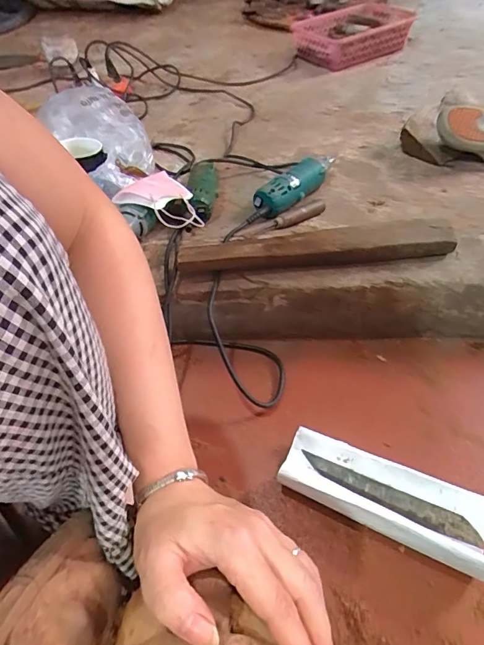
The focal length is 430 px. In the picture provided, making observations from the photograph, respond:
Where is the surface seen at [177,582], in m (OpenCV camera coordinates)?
(-0.034, 0.136, 0.224)

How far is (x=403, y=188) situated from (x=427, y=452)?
0.497 metres

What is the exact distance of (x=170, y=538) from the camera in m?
0.247

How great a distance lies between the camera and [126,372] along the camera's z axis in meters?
0.294

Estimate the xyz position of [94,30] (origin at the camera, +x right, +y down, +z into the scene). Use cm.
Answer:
(-49.7, -98.4, 143.7)

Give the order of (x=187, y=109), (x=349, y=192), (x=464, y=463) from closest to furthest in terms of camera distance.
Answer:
(x=464, y=463) < (x=349, y=192) < (x=187, y=109)

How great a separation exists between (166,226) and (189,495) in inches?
17.48

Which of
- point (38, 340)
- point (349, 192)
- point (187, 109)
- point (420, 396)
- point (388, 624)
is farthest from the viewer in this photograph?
point (187, 109)

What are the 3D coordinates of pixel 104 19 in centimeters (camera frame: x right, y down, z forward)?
(-46.1, -101.5, 143.0)

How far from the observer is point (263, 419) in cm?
53.7

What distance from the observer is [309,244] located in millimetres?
555

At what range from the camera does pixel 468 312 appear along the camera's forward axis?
0.574 m

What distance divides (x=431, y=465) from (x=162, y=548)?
14.14 inches

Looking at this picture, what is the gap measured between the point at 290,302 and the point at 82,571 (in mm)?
390

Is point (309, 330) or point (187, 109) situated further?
point (187, 109)

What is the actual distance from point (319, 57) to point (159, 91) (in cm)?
49.0

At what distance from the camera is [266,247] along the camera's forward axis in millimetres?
551

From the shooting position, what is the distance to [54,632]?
0.764 feet

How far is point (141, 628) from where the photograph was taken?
22.2 centimetres

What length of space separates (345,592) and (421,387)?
26.4 cm

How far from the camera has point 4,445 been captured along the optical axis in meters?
0.194

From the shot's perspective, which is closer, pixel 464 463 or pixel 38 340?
pixel 38 340

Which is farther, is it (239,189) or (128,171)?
(239,189)
